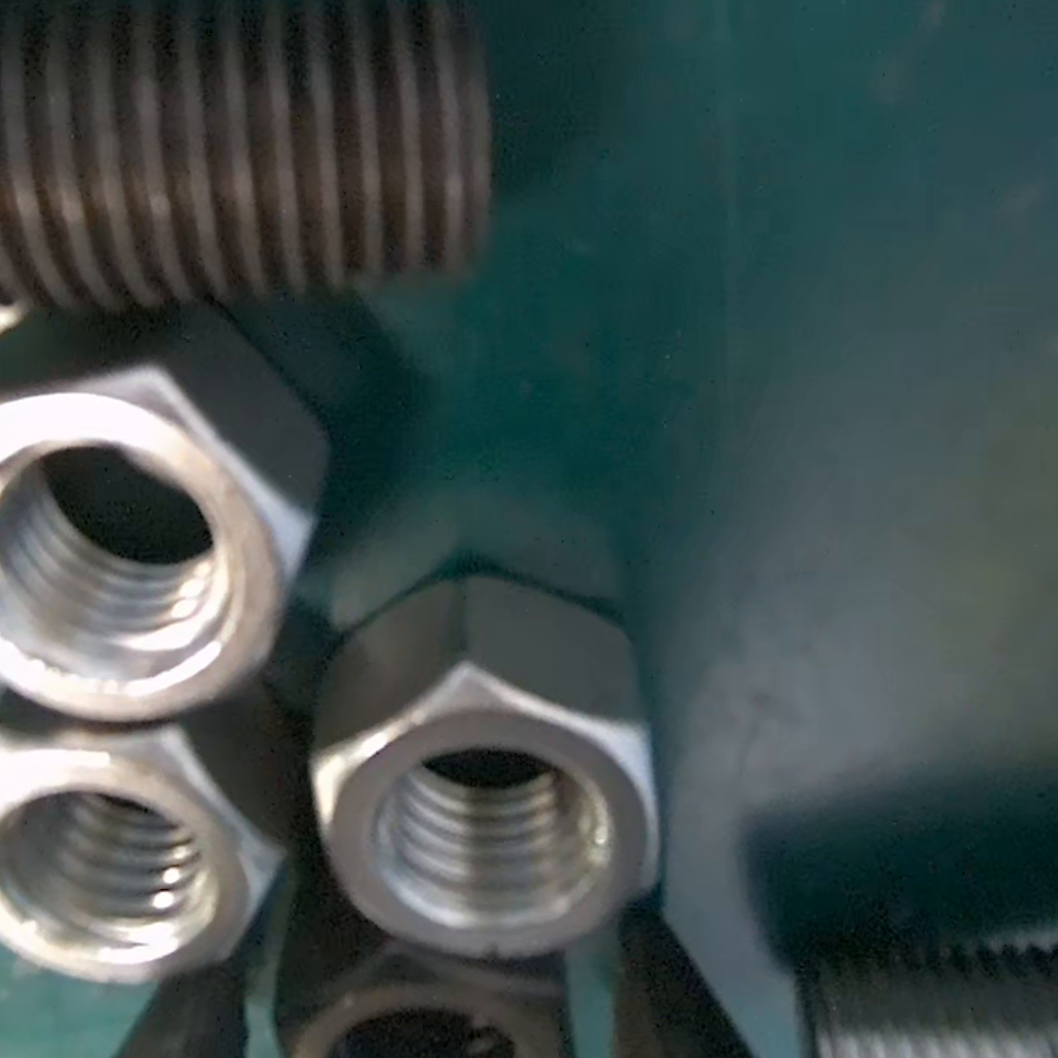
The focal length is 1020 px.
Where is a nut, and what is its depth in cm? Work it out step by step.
Pixel: (482, 731)
Endpoints: (460, 580), (503, 954)
Span in the image = sqrt((503 - 460)**2 + (954 - 580)**2) = 376 px
True span ~ 2.6 cm
Depth = focal length * true span / span in the image = 1020 * 2.6 / 376 = 7.1 cm
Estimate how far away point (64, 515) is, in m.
0.073
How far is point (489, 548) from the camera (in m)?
0.074
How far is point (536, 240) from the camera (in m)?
0.064
